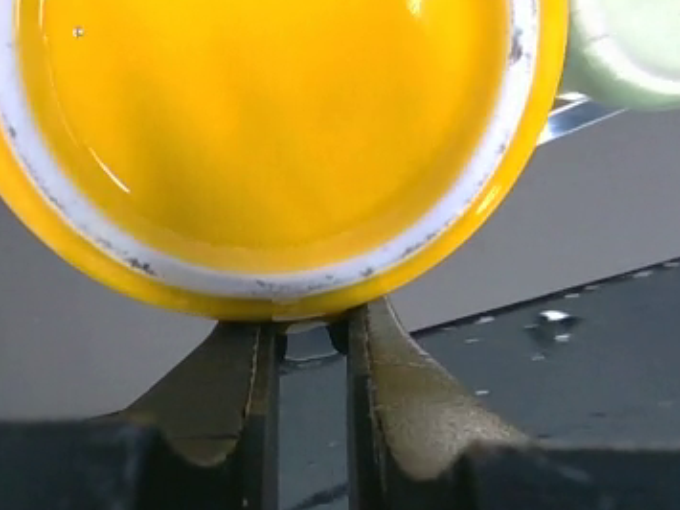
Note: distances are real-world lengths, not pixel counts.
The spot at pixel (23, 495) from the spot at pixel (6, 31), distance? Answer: Around 2.7in
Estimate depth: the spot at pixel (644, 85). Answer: Around 7.6in
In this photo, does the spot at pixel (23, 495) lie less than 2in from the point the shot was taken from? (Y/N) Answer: Y
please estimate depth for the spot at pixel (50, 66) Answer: Around 3.5in
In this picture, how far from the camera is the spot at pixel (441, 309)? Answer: Around 12.1in
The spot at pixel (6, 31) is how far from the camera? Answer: Around 3.3in
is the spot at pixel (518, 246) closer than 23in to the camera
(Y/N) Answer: Y
